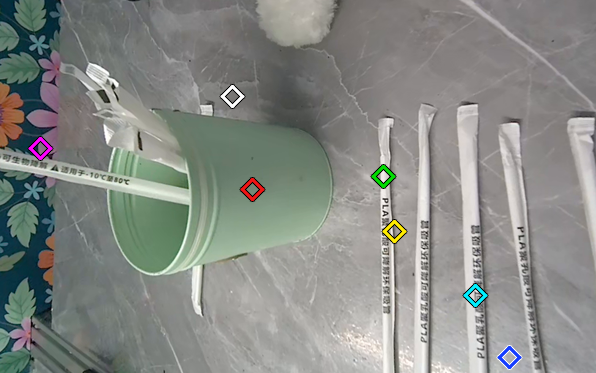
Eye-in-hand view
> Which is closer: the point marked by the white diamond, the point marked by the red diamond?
point marked by the red diamond
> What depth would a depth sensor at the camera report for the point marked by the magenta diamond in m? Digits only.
0.779
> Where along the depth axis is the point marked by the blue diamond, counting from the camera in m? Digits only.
0.291
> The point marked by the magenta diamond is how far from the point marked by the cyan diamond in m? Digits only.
0.788
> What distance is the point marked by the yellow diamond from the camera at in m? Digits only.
0.342
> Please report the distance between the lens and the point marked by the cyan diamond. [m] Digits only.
0.302
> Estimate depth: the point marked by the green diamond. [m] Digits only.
0.344
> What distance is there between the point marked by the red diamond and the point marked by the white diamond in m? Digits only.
0.187
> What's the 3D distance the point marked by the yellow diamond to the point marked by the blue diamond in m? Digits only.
0.115
